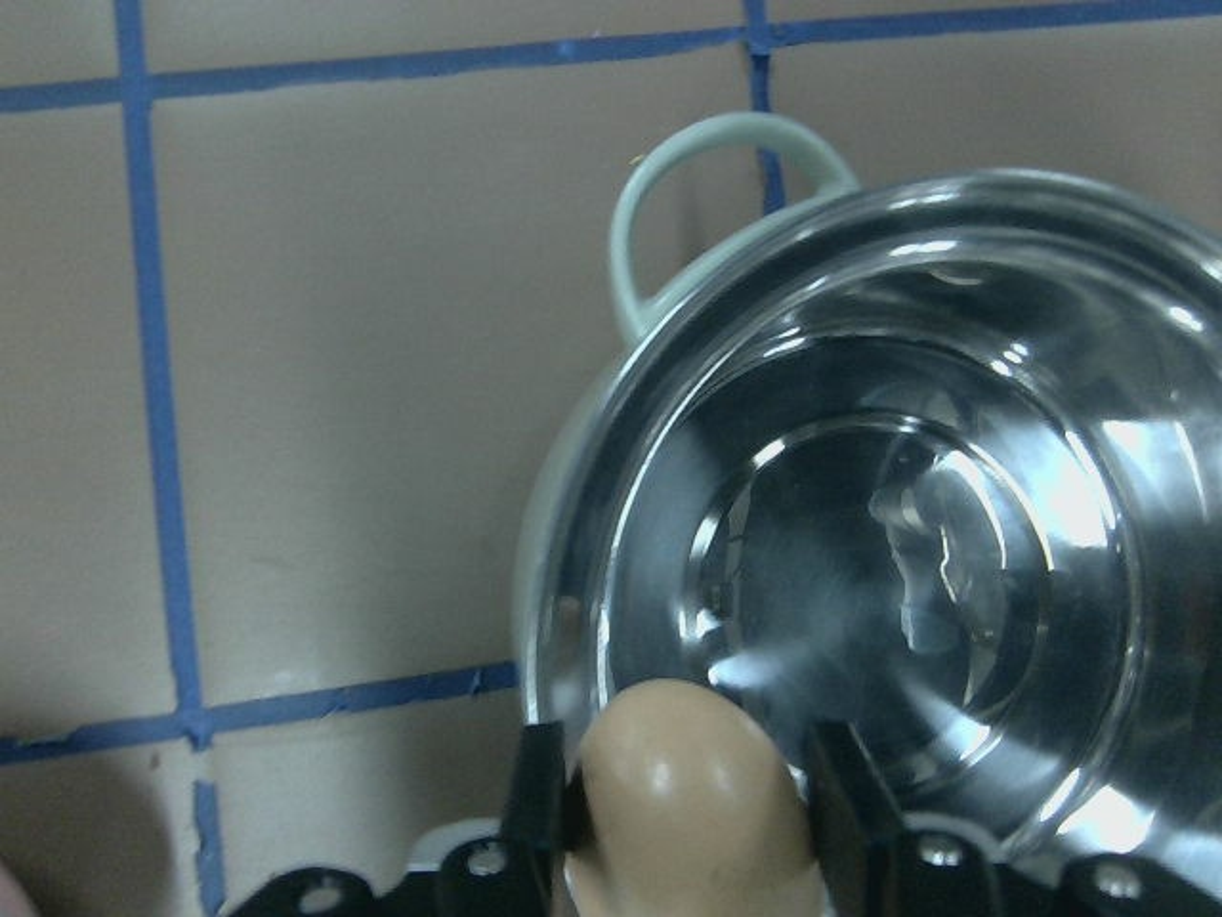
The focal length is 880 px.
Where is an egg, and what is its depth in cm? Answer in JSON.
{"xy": [697, 831], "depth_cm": 14.3}
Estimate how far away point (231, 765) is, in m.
0.318
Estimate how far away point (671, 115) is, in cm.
35.2
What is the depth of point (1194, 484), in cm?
26.5
